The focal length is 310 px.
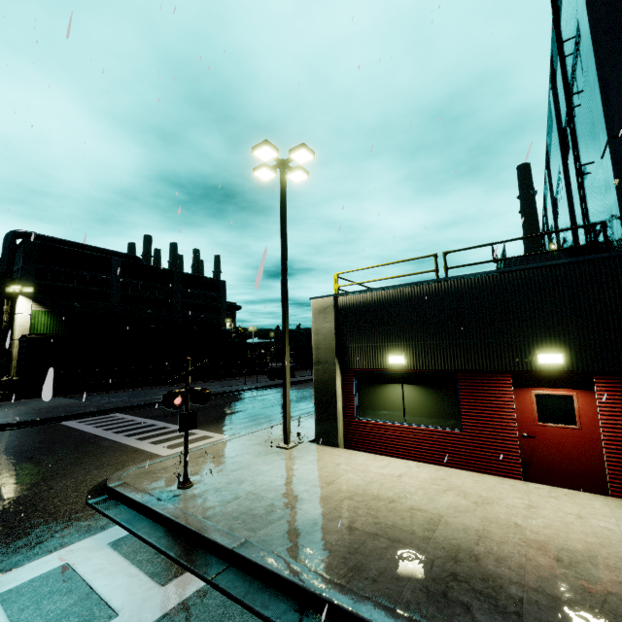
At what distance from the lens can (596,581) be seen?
159 inches

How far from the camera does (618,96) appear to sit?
6.68 m

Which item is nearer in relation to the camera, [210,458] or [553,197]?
[210,458]

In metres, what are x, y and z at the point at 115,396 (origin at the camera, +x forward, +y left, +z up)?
(26.17, 16.48, -7.16)

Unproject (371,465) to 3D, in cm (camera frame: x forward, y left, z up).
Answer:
(832, -163, -412)

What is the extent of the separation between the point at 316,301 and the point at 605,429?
311 inches

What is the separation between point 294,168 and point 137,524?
37.7ft

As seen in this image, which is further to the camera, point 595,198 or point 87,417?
point 87,417

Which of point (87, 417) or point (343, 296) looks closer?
point (343, 296)

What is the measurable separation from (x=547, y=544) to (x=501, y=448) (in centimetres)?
289

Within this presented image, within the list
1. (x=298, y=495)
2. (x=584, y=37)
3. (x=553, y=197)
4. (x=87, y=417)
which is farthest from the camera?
(x=553, y=197)

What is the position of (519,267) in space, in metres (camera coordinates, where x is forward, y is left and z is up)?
(7.41, -4.96, 1.03)

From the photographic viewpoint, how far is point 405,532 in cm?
523

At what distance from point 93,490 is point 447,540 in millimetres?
8041

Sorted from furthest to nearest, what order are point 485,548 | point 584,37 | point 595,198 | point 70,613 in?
point 595,198, point 584,37, point 485,548, point 70,613

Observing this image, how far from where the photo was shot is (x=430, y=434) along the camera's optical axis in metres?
8.48

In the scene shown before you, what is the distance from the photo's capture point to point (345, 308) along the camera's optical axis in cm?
1038

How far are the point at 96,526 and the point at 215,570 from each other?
10.4ft

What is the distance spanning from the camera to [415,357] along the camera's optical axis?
29.2 feet

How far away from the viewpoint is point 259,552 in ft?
15.6

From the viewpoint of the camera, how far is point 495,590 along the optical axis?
3930 mm

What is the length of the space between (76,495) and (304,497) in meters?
5.70

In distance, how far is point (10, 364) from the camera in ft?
101
